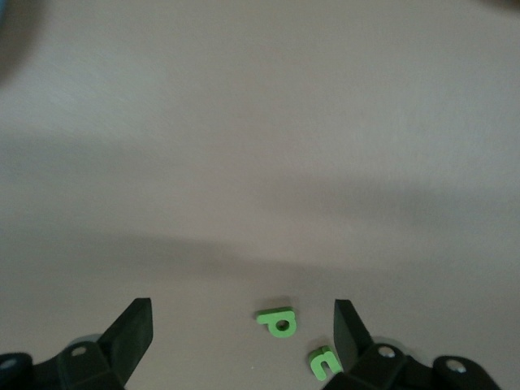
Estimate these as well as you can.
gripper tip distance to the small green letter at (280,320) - 120 mm
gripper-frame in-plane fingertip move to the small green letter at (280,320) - right 26 mm and down 53 mm
